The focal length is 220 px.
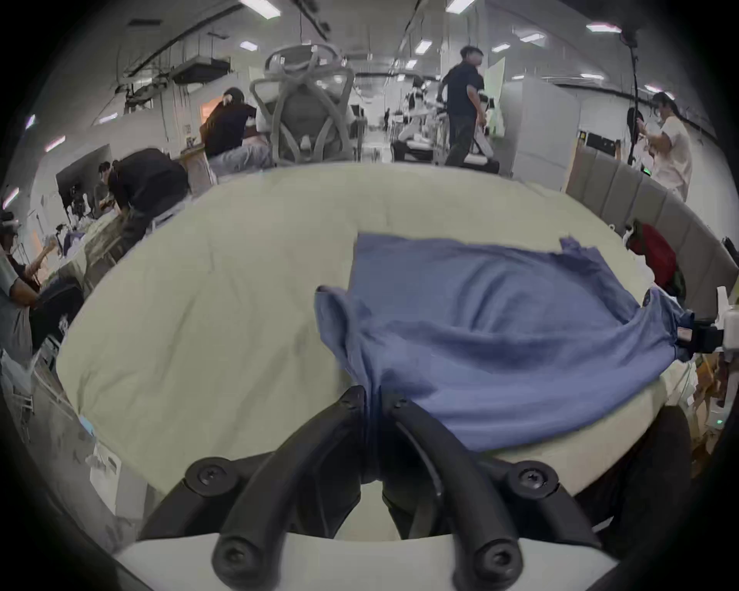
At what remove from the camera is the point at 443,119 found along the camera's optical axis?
2599mm

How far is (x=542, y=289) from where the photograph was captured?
25.4cm

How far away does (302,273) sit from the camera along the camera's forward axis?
30.4 centimetres

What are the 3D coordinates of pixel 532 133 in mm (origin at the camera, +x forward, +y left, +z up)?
(1843, -2169, 2183)

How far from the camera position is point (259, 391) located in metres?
0.18

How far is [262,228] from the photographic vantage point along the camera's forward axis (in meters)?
0.42

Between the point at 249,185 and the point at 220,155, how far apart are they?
2.430 ft

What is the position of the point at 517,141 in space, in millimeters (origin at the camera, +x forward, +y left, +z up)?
(2022, -1990, 2093)

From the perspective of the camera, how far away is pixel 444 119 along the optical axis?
261.4cm

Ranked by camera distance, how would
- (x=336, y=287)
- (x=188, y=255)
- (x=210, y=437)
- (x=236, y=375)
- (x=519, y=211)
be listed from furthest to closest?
(x=519, y=211) > (x=188, y=255) > (x=336, y=287) > (x=236, y=375) > (x=210, y=437)

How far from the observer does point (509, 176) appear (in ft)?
8.01

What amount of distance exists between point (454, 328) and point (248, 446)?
0.22m

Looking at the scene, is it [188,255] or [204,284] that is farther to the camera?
[188,255]

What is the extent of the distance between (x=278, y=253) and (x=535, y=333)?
39.0cm

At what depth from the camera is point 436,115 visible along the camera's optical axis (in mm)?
2544

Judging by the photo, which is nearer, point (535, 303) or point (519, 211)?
point (535, 303)

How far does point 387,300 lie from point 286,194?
0.53 m

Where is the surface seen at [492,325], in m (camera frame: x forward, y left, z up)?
(0.214, -0.134, -0.032)

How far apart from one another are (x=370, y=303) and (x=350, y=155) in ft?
3.95

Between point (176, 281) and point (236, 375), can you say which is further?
point (176, 281)

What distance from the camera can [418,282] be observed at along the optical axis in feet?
0.88

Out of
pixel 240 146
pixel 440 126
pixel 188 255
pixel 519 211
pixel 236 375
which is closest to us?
pixel 236 375

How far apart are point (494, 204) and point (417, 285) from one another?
488mm
